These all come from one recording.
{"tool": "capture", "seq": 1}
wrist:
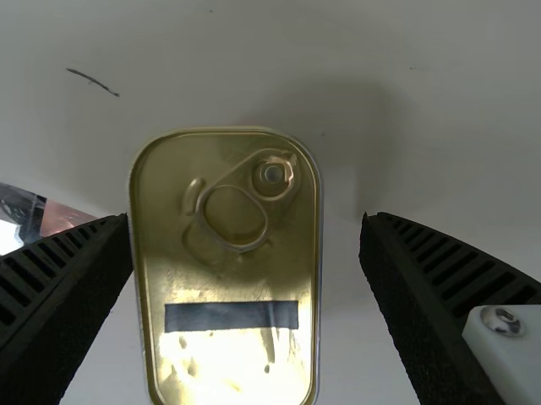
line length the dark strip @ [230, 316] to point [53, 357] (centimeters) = 5.5
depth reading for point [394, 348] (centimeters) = 16.3
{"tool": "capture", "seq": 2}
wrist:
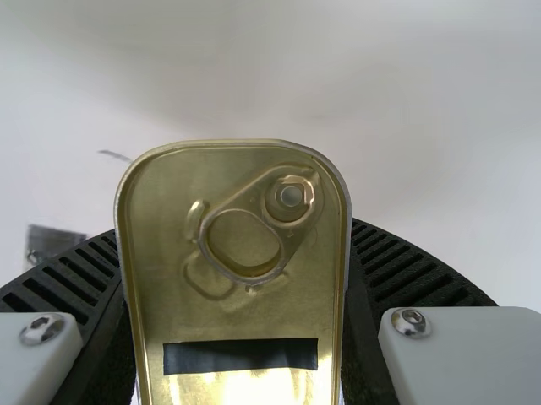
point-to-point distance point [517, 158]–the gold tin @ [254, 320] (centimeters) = 22.6
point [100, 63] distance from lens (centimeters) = 20.5
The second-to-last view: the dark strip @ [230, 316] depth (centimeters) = 11.4
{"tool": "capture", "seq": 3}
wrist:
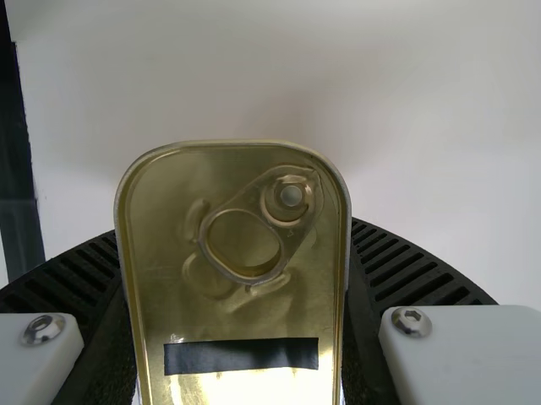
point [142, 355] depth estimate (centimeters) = 8.1
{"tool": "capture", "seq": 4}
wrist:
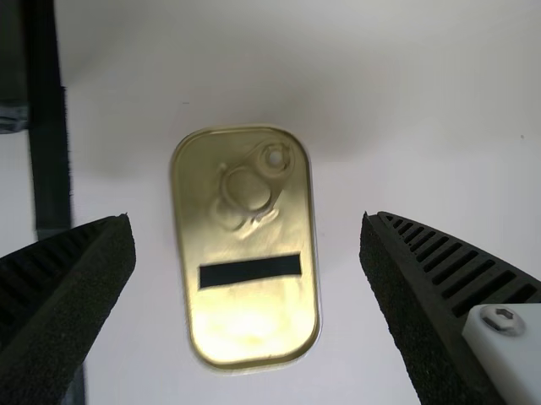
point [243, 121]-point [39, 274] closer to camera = point [39, 274]
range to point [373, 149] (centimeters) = 18.7
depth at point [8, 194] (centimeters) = 16.3
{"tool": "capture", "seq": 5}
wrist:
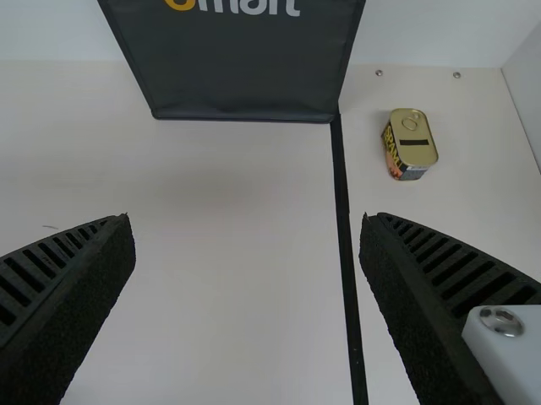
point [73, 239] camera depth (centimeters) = 9.6
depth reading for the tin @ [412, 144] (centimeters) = 46.9
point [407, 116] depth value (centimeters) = 48.5
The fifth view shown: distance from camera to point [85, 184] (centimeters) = 48.2
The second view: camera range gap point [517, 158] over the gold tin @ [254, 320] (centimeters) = 13.8
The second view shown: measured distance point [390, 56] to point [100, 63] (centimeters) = 18.2
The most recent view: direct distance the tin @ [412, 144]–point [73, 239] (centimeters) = 46.2
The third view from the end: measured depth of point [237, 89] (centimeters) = 15.5
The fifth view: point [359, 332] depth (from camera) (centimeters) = 40.7
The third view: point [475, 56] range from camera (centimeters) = 16.2
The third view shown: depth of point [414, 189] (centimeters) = 16.8
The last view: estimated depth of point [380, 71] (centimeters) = 59.4
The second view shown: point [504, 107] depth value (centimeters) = 21.4
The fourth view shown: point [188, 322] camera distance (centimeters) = 18.0
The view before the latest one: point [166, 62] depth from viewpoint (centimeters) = 16.9
